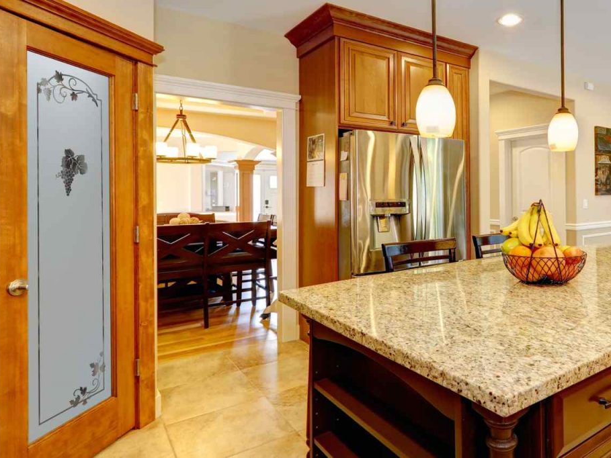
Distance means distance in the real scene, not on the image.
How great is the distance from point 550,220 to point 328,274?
1716mm

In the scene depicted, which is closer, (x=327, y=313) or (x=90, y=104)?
(x=327, y=313)

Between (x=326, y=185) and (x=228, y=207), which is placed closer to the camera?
(x=326, y=185)

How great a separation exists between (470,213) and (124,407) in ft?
9.98

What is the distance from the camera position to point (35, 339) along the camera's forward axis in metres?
1.66

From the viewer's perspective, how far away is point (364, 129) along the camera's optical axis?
9.95 ft

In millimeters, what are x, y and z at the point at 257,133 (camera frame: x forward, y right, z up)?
(6359, -754, 1495)

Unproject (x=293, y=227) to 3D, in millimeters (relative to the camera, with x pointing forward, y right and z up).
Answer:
(3331, -98, 14)

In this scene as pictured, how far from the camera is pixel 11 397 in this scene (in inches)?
61.6

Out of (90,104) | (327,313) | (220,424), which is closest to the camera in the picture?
(327,313)

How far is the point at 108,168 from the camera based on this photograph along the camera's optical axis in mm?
1937

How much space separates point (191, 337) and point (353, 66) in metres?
2.55

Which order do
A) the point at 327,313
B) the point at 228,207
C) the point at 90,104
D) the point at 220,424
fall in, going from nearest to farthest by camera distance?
the point at 327,313 < the point at 90,104 < the point at 220,424 < the point at 228,207

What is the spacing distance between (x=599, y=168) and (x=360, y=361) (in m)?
4.80

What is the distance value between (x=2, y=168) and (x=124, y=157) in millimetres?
541

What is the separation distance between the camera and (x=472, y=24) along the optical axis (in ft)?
10.00

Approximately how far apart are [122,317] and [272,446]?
3.18ft

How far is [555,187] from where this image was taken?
4.56 m

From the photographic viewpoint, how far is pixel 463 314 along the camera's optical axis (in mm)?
1107

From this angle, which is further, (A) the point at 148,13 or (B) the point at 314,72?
(B) the point at 314,72

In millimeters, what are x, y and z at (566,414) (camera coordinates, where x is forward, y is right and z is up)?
(817, 529, -374)

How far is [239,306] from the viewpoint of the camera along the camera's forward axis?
4.45m

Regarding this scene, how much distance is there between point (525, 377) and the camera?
71 centimetres
